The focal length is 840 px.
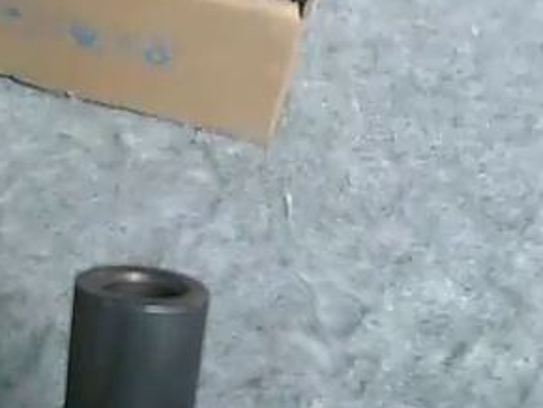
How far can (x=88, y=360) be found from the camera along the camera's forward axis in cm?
10.9

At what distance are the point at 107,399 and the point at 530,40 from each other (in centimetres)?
24.6

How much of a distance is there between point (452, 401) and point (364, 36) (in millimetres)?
137

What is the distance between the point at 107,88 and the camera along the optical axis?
25.8cm

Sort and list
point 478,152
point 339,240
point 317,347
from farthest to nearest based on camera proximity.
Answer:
point 478,152, point 339,240, point 317,347

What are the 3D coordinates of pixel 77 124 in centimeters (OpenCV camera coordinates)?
(-6.0, -2.5, 26.0)

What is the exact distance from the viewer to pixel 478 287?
0.801 ft

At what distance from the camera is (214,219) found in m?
0.24

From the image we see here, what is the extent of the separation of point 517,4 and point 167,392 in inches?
10.06

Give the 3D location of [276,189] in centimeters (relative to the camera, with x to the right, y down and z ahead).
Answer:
(0.1, -0.4, 25.5)

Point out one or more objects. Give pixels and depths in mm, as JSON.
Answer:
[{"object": "black sleeve", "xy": [137, 395], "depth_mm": 109}]

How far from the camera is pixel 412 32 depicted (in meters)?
0.31

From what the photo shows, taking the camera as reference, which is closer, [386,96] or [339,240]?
[339,240]

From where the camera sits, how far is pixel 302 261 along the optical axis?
0.24m

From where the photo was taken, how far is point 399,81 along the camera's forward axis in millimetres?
292

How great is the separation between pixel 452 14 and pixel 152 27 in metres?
0.13

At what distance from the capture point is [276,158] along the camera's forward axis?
0.864ft
